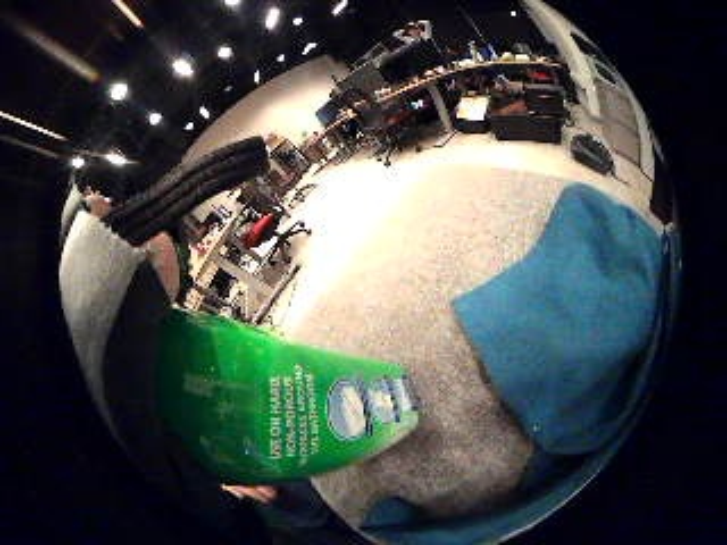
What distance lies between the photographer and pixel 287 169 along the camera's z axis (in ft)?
13.344

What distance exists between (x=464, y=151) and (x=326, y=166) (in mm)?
3315

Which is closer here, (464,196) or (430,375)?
(430,375)

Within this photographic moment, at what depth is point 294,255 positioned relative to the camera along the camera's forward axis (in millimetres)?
1850

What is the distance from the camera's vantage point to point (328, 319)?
21.1 cm

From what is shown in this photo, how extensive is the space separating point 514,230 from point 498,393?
147 millimetres

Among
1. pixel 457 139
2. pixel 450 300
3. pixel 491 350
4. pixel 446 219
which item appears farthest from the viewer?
pixel 457 139

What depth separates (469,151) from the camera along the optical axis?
1217mm

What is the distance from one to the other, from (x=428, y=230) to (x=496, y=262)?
0.091 meters

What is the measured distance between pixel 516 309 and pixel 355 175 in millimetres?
2490

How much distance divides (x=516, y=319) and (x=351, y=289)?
0.587 ft

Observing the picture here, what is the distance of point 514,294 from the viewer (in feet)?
0.326

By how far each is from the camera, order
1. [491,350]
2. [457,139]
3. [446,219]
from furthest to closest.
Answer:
[457,139] > [446,219] > [491,350]

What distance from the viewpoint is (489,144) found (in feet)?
3.643

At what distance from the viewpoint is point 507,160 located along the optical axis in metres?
0.887

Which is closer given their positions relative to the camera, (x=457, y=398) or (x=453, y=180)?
(x=457, y=398)

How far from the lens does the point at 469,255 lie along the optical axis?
15.4 centimetres

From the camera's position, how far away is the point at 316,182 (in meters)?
3.317

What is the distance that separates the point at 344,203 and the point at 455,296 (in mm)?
1871

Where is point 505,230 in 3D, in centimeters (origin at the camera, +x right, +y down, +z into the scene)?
(13.8, -3.3, 14.3)

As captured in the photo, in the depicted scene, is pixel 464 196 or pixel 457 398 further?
pixel 464 196

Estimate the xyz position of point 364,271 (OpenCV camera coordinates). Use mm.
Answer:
(-5, 11, 224)

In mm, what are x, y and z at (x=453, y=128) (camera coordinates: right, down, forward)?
(971, -1550, 1510)
